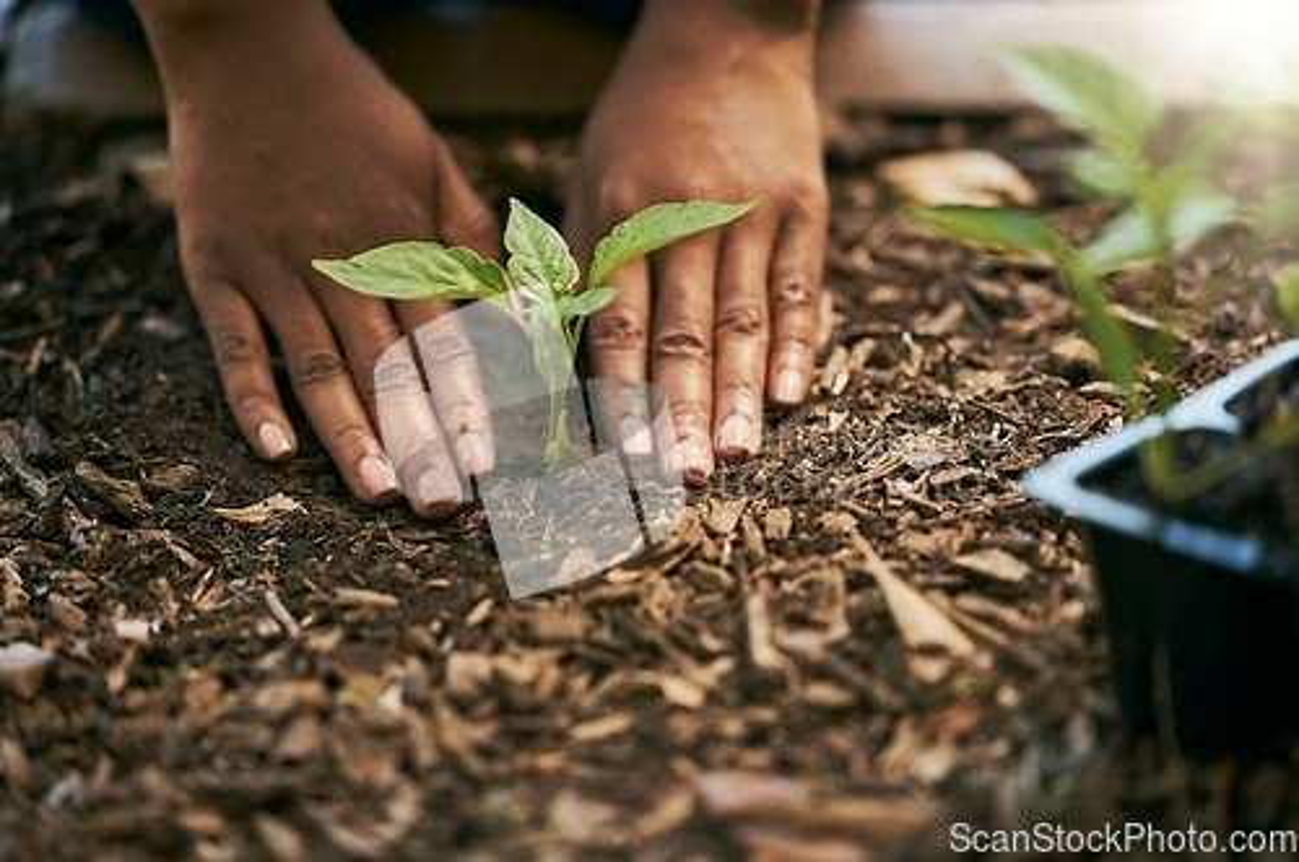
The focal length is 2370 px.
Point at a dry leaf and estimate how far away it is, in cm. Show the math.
Pixel: (957, 180)
Edges: (879, 172), (1032, 185)
Size in the image = √((1032 - 879)² + (185 - 172)²) = 154 px
Actual size ≈ 5.9 cm
Depth = focal length · actual size / size in the image = 2370 · 5.9 / 154 = 90.8 cm
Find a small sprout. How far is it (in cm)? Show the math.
Pixel: (531, 284)
Edges: (318, 268), (754, 206)
Size in the image = √((754 - 318)² + (268 - 206)²) = 440 px
Actual size ≈ 12.9 cm
Depth = focal length · actual size / size in the image = 2370 · 12.9 / 440 = 69.5 cm
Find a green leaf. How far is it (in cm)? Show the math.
Pixel: (416, 271)
Edges: (313, 266), (505, 279)
Size in the image = √((505 - 313)² + (279 - 266)²) = 192 px
Actual size ≈ 5.6 cm
Depth = focal length · actual size / size in the image = 2370 · 5.6 / 192 = 69.1 cm
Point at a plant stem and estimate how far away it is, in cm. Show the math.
Pixel: (559, 434)
Edges: (559, 390), (559, 468)
Size in the image = 468 - 390 = 78 px
Actual size ≈ 2.4 cm
Depth = focal length · actual size / size in the image = 2370 · 2.4 / 78 = 72.9 cm
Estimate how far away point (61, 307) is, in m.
0.84
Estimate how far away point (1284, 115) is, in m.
0.63
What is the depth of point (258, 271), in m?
0.79
